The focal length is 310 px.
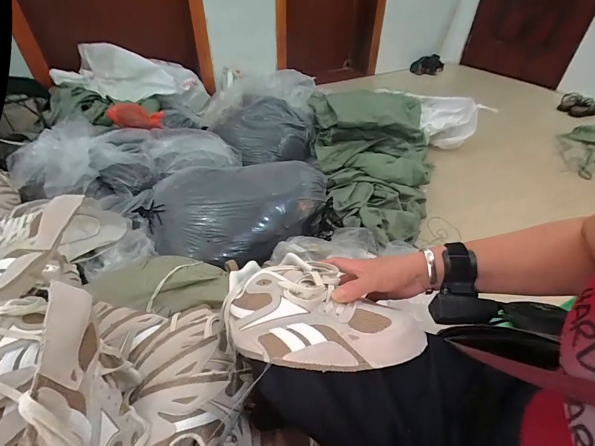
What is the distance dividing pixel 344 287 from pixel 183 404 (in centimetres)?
24.0

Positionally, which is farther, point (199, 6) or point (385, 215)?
point (199, 6)

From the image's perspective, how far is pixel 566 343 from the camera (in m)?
0.20

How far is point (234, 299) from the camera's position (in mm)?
399

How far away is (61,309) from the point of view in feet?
0.91

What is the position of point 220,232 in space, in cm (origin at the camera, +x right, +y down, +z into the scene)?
(-22.8, 2.7, 92.6)

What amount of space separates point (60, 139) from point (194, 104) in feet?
2.76

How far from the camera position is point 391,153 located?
1.37 m

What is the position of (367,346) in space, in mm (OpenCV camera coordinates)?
(77, 135, 343)

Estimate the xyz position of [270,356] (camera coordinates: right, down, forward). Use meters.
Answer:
(-0.031, 0.153, 0.362)

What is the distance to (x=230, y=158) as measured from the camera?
1.22 m

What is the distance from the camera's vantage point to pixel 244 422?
0.48 metres

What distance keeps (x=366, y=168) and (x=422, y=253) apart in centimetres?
97.8

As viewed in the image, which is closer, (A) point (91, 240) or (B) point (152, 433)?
(B) point (152, 433)

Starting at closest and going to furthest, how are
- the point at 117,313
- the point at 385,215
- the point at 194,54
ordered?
1. the point at 117,313
2. the point at 385,215
3. the point at 194,54

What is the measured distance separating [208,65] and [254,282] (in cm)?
174.2

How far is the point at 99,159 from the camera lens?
1.06m

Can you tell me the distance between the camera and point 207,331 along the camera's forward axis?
46.7cm

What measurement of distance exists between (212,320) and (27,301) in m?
0.24

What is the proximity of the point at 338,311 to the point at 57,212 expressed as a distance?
396mm

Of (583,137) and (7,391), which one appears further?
(583,137)

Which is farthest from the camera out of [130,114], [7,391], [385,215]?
[130,114]

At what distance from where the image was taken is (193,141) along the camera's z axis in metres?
1.16
